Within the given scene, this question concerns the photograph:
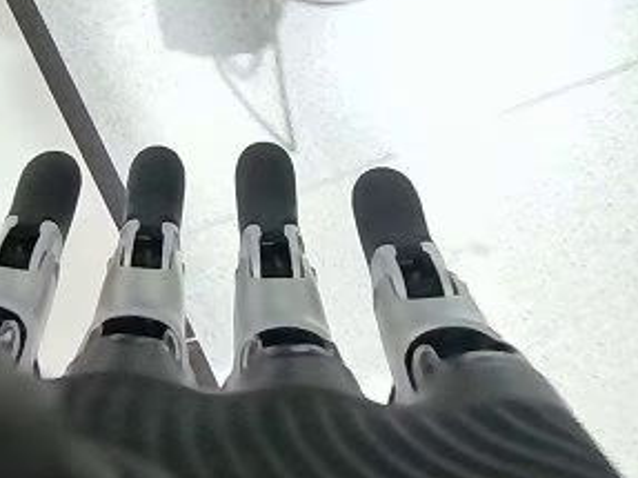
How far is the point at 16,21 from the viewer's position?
17.40 inches

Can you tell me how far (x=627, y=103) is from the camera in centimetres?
54.5

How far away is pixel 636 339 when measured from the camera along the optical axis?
23.17 inches

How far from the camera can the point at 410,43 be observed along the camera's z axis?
0.525 meters

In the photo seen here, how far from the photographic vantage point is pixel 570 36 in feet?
1.740

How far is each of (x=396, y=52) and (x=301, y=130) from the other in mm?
92

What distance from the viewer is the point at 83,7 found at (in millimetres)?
499

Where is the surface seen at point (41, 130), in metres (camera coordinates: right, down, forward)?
(-0.184, -0.072, 0.411)

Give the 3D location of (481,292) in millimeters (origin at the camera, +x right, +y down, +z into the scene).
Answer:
(123, 41, 577)

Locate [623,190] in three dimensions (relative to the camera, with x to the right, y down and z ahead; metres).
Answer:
(0.220, -0.039, 0.562)

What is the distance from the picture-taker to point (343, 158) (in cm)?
54.5

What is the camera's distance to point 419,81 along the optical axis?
53.3cm

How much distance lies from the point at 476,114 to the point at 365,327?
0.190 m

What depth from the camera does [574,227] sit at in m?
0.568

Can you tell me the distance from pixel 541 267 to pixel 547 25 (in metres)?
0.184

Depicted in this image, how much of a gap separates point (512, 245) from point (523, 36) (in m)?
0.159
